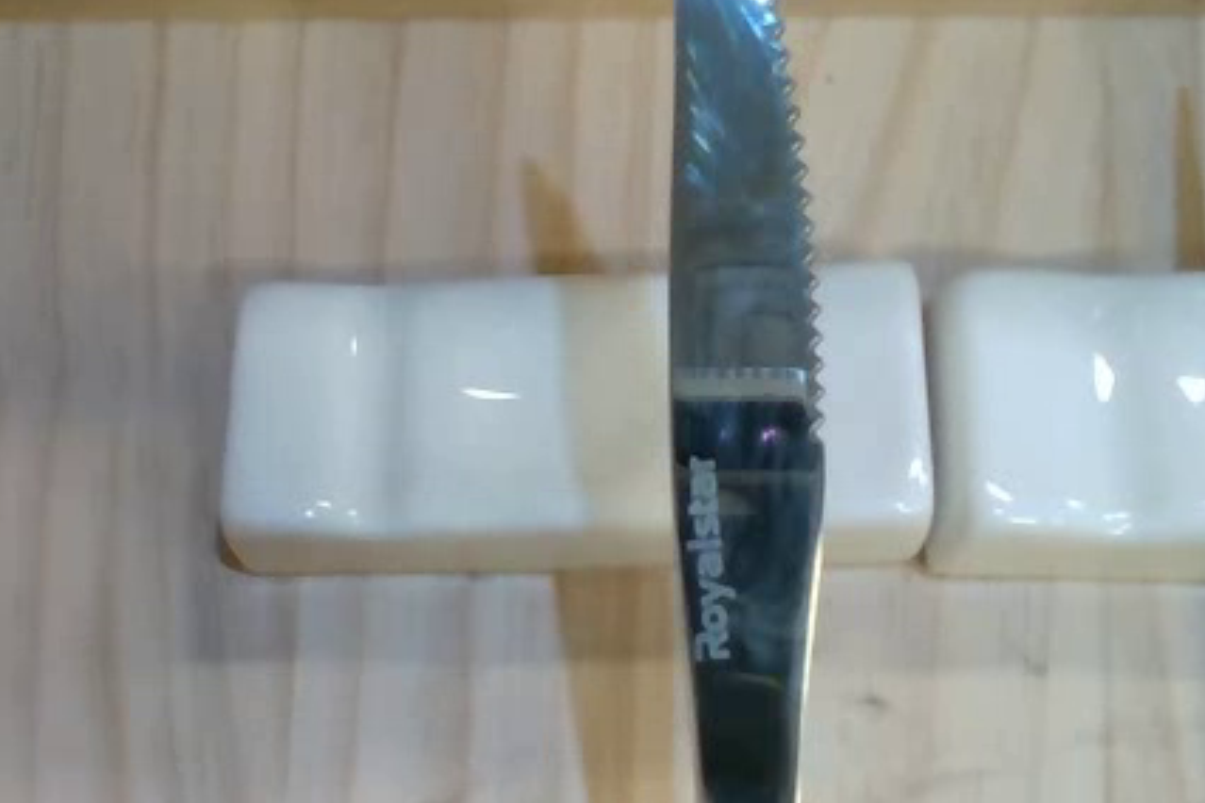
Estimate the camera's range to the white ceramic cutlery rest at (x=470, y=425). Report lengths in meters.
0.256 m
